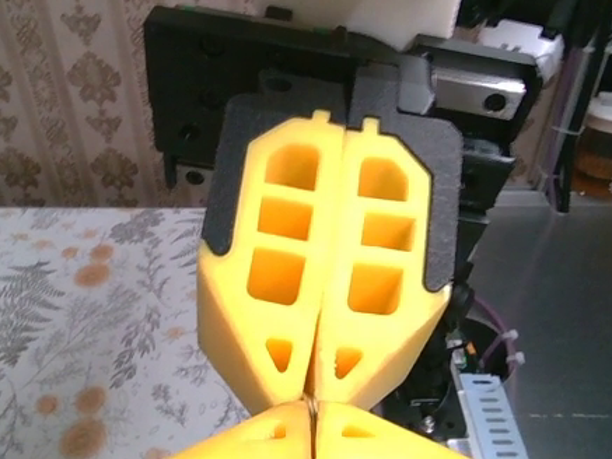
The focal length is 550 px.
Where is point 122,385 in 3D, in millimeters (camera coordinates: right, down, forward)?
(-176, 149, 518)

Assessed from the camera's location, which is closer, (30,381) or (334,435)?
(334,435)

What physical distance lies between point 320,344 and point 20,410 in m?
0.50

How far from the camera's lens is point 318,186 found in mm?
112

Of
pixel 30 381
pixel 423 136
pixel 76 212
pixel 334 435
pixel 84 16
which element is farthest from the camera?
pixel 76 212

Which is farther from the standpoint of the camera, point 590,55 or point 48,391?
point 590,55

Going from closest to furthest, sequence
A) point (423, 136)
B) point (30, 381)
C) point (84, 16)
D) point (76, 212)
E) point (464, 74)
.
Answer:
point (423, 136) < point (464, 74) < point (30, 381) < point (84, 16) < point (76, 212)

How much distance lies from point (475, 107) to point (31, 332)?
1.827 ft

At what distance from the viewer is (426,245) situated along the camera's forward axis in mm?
111

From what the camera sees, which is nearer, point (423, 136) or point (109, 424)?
point (423, 136)

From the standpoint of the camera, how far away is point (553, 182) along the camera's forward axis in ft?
2.52

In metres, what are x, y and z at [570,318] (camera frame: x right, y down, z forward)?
(0.290, 0.097, 0.597)

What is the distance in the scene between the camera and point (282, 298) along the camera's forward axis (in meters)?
0.11

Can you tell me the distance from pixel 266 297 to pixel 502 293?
56.8 centimetres

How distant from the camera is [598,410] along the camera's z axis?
506mm

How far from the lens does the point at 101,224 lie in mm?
715

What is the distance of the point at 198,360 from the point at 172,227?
22.5 cm

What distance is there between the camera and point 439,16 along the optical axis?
140 mm

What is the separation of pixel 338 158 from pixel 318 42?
3.5 centimetres

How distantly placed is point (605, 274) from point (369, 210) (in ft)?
2.12

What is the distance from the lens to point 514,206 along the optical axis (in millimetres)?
765

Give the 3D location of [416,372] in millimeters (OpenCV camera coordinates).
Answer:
(104, 135, 514)

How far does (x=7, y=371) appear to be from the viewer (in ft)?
1.73
